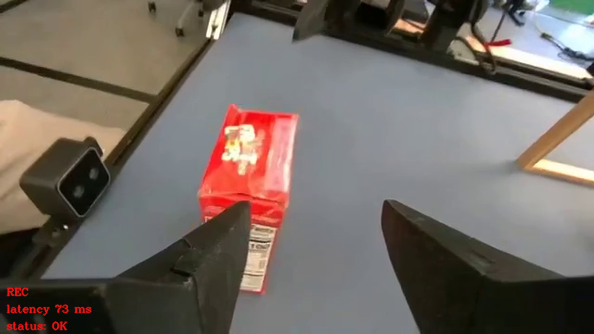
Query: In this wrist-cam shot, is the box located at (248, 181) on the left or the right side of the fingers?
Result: Compared with the jaws, the box located at (248, 181) is off to the left.
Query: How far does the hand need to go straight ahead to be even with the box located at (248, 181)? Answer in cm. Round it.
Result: The approach depth from the fingertips to the box located at (248, 181) is about 4 cm.
